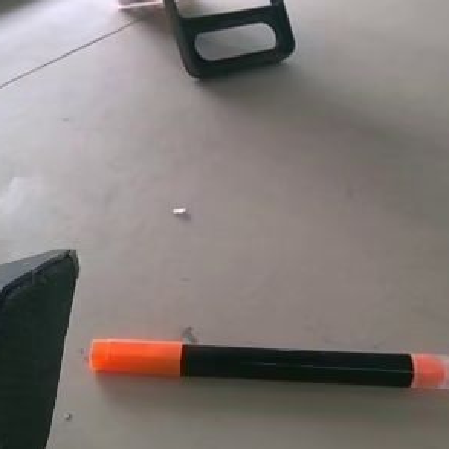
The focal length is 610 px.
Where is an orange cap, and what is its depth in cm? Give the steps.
Location: (116, 356)
Opposite edges: (89, 354), (180, 358)
Apparent size = sqrt((180 - 89)**2 + (358 - 354)**2) = 91 px
Physical size ~ 3.2 cm
Depth = focal length * physical size / apparent size = 610 * 3.2 / 91 = 21.5 cm
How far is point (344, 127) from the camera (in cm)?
34.3
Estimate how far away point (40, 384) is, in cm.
8.3
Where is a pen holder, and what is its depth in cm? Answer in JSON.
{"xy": [274, 16], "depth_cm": 39.0}
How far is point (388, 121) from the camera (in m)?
0.350
